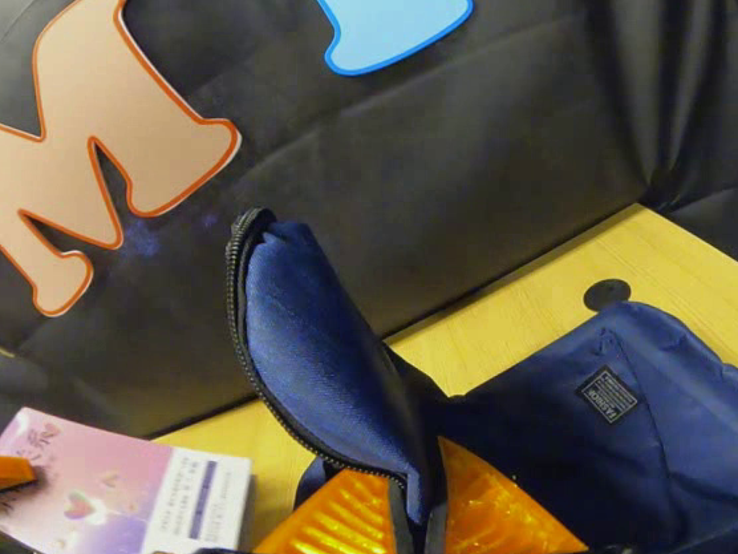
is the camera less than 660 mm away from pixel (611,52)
Yes.
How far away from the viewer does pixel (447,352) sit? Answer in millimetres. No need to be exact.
Around 490 mm.
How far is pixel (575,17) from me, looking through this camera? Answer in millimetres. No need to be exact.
Around 342 mm.
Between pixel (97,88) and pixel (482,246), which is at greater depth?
Pixel (482,246).
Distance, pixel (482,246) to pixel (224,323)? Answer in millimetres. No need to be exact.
Around 339 mm.
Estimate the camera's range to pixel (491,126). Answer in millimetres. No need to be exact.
Around 409 mm.
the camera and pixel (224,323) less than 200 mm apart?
No.
